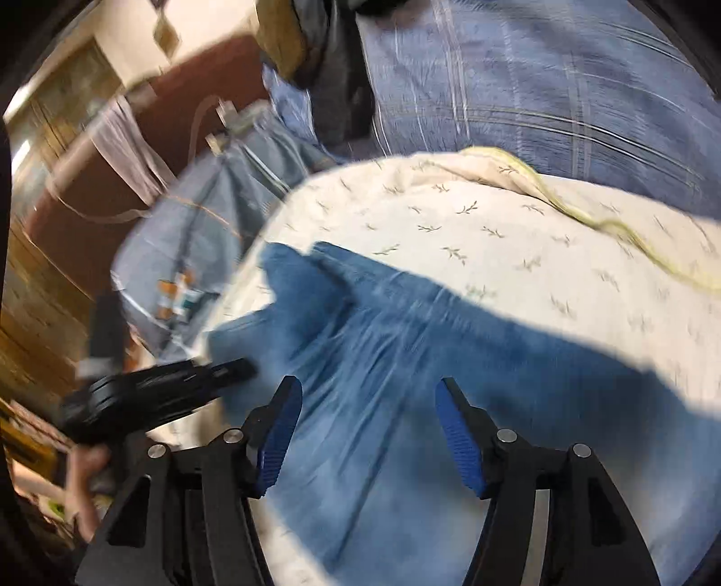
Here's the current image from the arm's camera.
**Question:** From the camera, how far is the point at (x=150, y=171)?
**Answer:** 0.504 m

**Question:** the point at (x=563, y=427) or the point at (x=485, y=219) nearer to camera
**Answer:** the point at (x=563, y=427)

**Question:** Estimate how far from the lens the point at (x=568, y=139) is.
**Answer:** 0.189 m

